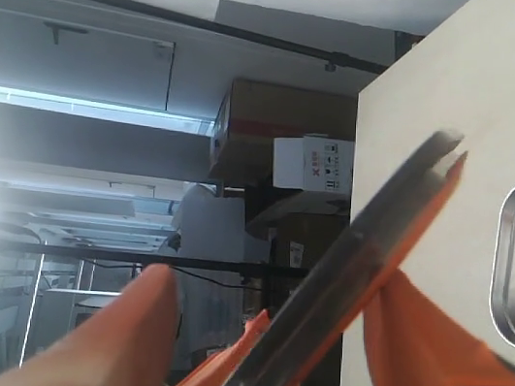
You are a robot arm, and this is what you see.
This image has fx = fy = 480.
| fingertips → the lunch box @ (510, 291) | 41 cm |
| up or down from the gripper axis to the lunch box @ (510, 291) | down |
